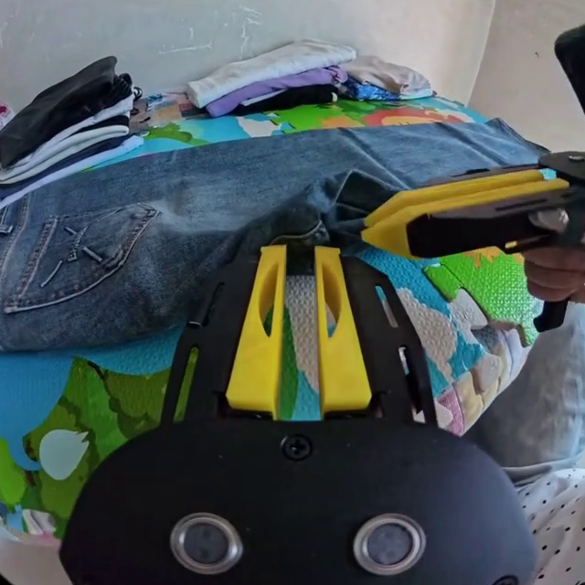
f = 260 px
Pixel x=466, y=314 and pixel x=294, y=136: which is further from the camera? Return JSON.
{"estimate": "pixel x=294, y=136"}
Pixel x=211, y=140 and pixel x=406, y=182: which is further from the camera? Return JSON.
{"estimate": "pixel x=211, y=140"}
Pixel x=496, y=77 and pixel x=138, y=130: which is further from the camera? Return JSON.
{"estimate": "pixel x=496, y=77"}
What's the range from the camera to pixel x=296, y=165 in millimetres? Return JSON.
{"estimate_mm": 409}
